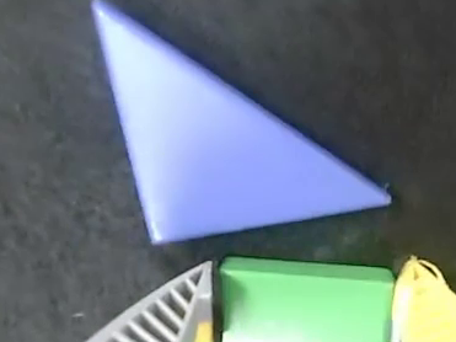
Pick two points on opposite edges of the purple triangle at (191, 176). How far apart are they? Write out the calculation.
True size ≈ 3.4 cm
Endpoints: (151, 237), (245, 96)
Size in the image = √((245 - 151)² + (237 - 96)²) = 169 px
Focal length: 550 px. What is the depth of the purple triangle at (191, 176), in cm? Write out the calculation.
Depth = focal length × true size / size in the image = 550 × 3.4 / 169 = 11.1 cm
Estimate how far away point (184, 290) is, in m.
0.109
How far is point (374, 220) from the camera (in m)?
0.109
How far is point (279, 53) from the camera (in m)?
0.101
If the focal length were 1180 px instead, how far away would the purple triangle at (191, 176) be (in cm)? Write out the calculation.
Depth = focal length × true size / size in the image = 1180 × 3.4 / 169 = 23.7 cm
